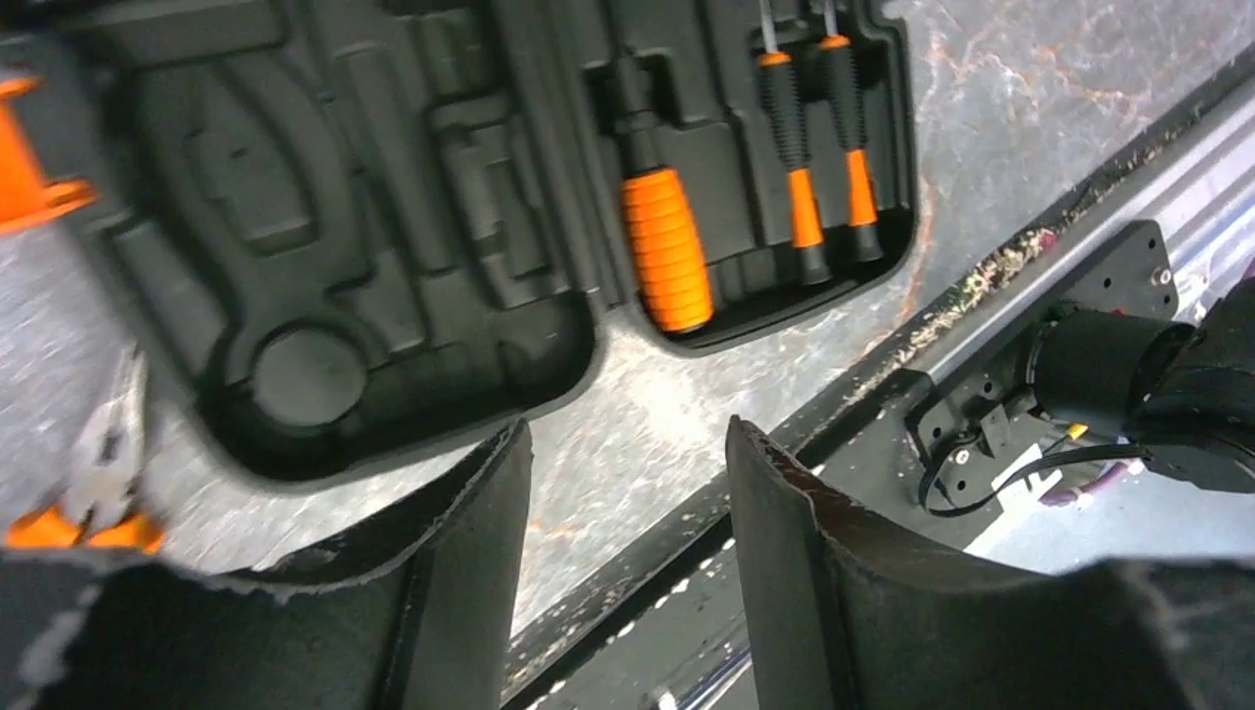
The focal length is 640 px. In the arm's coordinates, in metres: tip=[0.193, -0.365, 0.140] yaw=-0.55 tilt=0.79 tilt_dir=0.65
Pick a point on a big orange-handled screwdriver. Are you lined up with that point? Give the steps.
Big orange-handled screwdriver: pixel (660, 221)
Going straight down, the gripper lands at: (532, 362)
Gap right in the image: about 0.046 m
Gap up in the image: about 0.055 m
Image right, in the arm's axes = (cos(yaw), sin(yaw)) = (cos(-0.55), sin(-0.55)) = (0.853, -0.523)
Image up, in the arm's axes = (-sin(yaw), cos(yaw)) = (0.523, 0.853)
Move = gap right * image right + gap up * image up = 0.046 * (0.853, -0.523) + 0.055 * (0.523, 0.853) = (0.068, 0.023) m
Target = tip + move = (0.193, -0.365) + (0.068, 0.023) = (0.261, -0.342) m
Length of the move = sqrt(0.068^2 + 0.023^2) = 0.072 m
Lined up (within 0.02 m)? 0.072 >= 0.02, so no
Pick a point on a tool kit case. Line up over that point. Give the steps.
Tool kit case: pixel (351, 232)
Going straight down, the gripper lands at: (532, 362)
Gap right in the image: about -0.064 m
Gap up in the image: about 0.050 m
Image right, in the arm's axes = (cos(yaw), sin(yaw)) = (cos(-0.55), sin(-0.55)) = (0.853, -0.523)
Image up, in the arm's axes = (-sin(yaw), cos(yaw)) = (0.523, 0.853)
Move = gap right * image right + gap up * image up = -0.064 * (0.853, -0.523) + 0.050 * (0.523, 0.853) = (-0.028, 0.076) m
Target = tip + move = (0.193, -0.365) + (-0.028, 0.076) = (0.165, -0.289) m
Length of the move = sqrt((-0.028)^2 + 0.076^2) = 0.081 m
Lined up before moving (within 0.02 m)? 0.081 >= 0.02, so no
